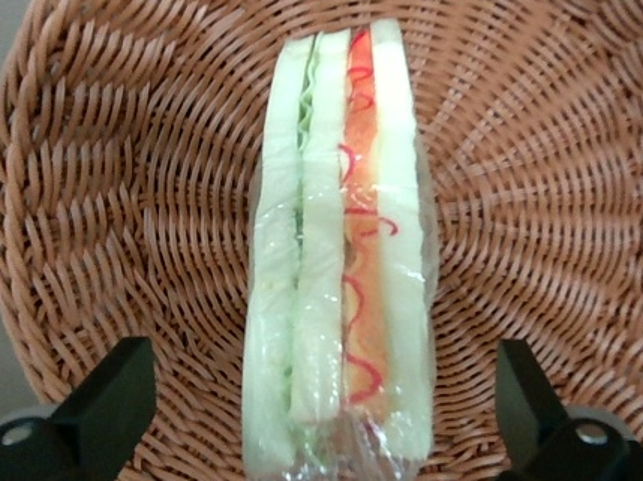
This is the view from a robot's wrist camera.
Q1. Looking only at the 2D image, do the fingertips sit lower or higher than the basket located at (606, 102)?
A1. lower

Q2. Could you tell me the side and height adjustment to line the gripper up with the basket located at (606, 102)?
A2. 110mm to the right, 63mm up

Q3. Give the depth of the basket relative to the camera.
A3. 241mm

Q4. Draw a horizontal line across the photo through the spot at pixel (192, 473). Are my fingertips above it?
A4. yes

